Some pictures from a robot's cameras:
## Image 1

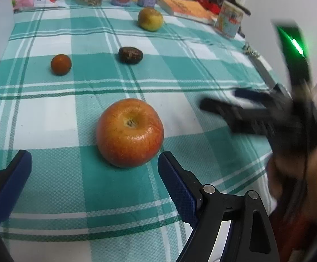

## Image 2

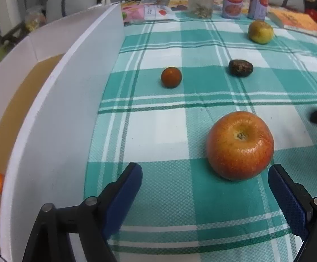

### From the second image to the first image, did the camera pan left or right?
right

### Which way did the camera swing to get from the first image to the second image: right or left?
left

